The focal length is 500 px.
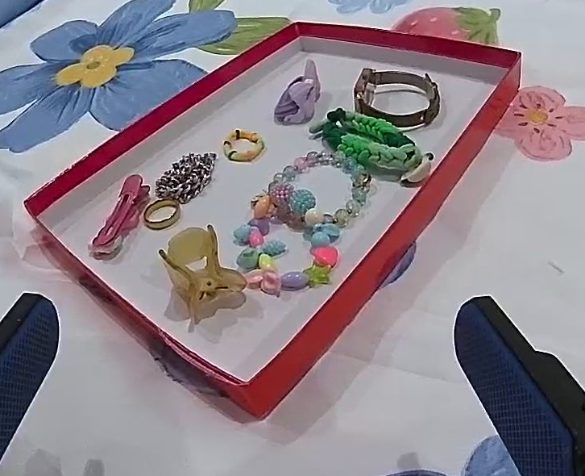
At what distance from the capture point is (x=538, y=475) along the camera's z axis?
7.7cm

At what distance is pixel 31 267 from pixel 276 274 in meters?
0.145

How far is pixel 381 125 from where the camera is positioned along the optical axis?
0.304 m

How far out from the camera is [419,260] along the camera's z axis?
0.237 meters

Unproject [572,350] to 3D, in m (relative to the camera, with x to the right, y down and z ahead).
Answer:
(0.120, 0.053, 0.187)

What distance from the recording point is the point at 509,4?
15.02 inches

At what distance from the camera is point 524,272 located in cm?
22.0

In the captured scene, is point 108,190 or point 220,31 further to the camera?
point 220,31

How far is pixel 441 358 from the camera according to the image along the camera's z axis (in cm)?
19.7

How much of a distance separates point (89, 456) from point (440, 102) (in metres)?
0.301

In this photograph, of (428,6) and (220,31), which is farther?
(220,31)

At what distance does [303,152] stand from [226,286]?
0.126 metres

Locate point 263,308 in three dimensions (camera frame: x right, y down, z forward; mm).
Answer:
(-14, 34, 234)

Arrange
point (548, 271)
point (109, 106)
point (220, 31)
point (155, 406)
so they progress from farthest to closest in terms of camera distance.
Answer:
point (220, 31), point (109, 106), point (548, 271), point (155, 406)

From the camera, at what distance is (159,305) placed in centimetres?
24.6

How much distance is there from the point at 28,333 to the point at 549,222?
0.240 meters

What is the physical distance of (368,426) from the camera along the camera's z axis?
0.180m

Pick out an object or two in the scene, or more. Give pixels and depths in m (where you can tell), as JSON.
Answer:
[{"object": "bead bracelet", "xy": [305, 216]}, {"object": "shallow red tray", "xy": [146, 322], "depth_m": 0.206}]
